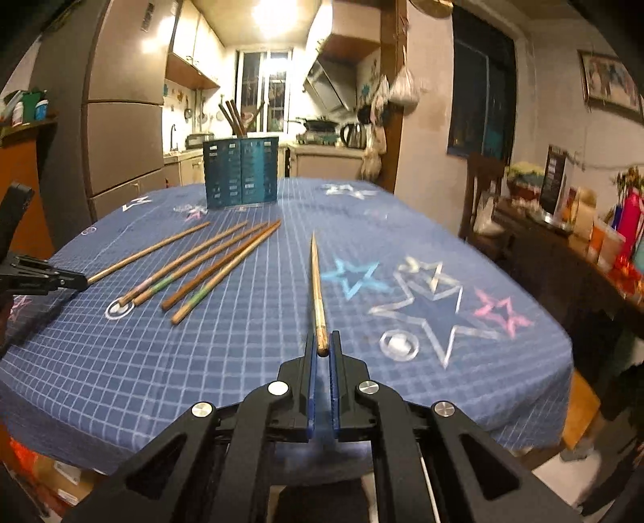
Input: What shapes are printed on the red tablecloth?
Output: The tablecloth is blue rather than red, and it is printed with stars, circles and a grid pattern.
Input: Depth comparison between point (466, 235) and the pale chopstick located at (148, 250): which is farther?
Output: point (466, 235)
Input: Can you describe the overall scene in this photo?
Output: A black gripper reaches over a table in a home kitchen, where several thin wooden sticks lie near a basket holding more of them. Behind the table are a tall fridge, cabinets, a bright window and a counter with a kettle. A cluttered side table stands to the right.
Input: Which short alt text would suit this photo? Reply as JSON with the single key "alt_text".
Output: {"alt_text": "A gripper reaches over a kitchen table with a blue star-patterned cloth, several thin wooden sticks and a basket."}
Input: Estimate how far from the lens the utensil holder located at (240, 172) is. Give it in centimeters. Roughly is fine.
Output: about 42 centimetres
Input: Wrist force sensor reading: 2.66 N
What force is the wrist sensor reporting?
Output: 2.66 N
